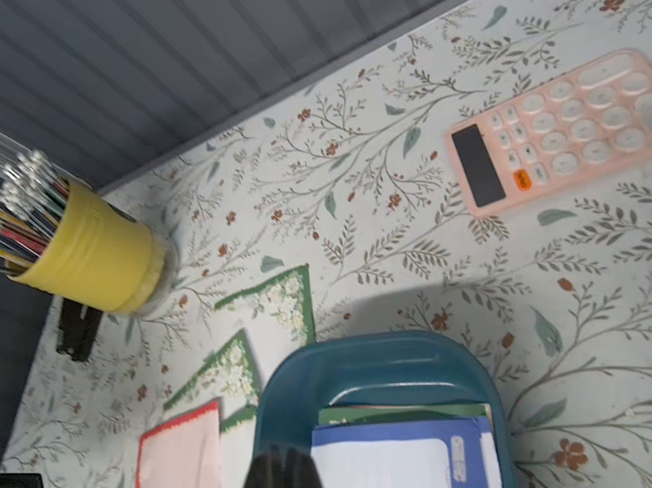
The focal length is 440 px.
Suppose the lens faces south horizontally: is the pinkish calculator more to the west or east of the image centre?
west
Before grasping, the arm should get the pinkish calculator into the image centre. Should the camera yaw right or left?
right
